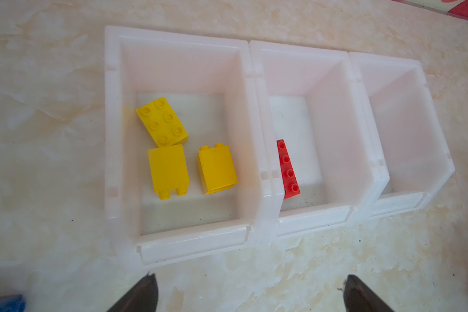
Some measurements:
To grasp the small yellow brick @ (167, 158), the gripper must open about 31 millimeters.
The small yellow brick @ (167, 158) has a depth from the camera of 206 millimeters.
